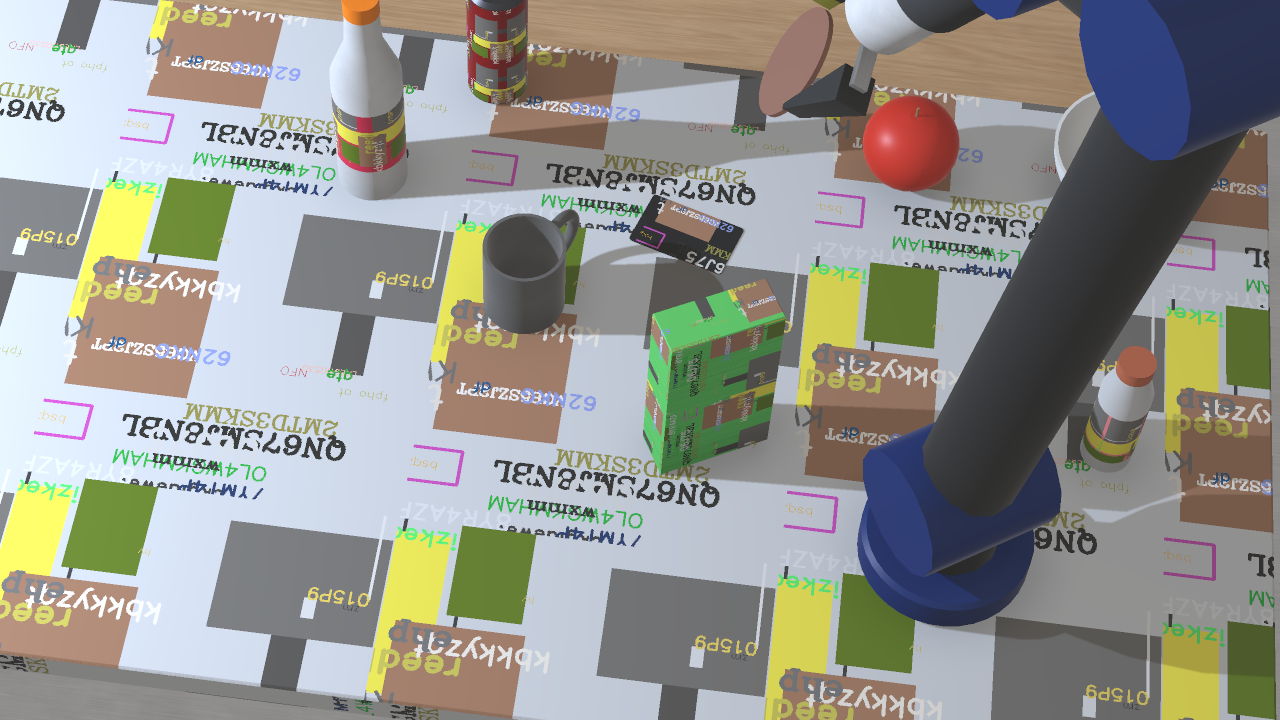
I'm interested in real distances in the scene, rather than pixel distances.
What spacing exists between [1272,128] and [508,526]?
1.631m

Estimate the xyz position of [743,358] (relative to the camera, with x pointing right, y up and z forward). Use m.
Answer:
(0.080, 0.001, 2.023)

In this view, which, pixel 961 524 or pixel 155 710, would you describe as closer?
pixel 961 524

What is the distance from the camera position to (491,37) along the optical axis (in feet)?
7.370

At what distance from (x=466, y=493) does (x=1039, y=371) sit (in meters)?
0.561

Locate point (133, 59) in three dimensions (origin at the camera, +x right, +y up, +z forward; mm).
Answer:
(-452, 268, 2338)

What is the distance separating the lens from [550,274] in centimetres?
213.5

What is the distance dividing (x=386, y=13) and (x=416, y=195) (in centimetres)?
45.3

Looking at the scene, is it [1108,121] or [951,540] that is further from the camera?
[951,540]

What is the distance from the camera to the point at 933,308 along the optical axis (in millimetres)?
2225

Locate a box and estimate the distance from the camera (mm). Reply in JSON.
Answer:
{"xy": [712, 375], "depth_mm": 2025}

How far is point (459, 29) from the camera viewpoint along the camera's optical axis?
267.2 cm

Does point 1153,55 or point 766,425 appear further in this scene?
point 766,425

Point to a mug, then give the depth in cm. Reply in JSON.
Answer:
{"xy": [526, 270], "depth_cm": 222.5}

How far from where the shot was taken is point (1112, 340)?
5.596 ft

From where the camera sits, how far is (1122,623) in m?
2.067

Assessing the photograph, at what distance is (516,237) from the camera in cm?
218.9

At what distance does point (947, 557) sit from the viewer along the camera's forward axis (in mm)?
1968

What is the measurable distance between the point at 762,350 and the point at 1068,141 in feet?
1.405
